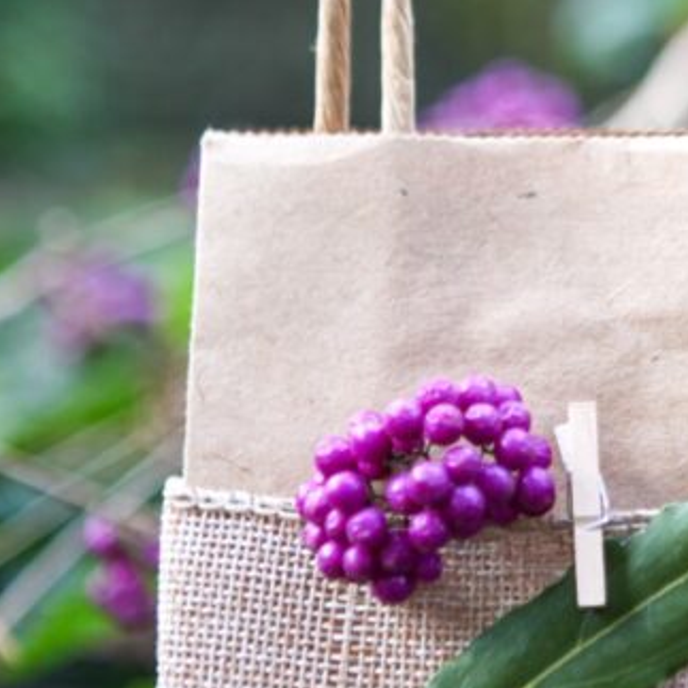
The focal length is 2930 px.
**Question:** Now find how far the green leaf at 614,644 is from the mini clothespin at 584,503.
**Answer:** 0.017m

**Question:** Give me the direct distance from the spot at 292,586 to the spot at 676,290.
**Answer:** 0.059m

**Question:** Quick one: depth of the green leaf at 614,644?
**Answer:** 0.344m

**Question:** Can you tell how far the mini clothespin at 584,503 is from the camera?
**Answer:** 0.345m

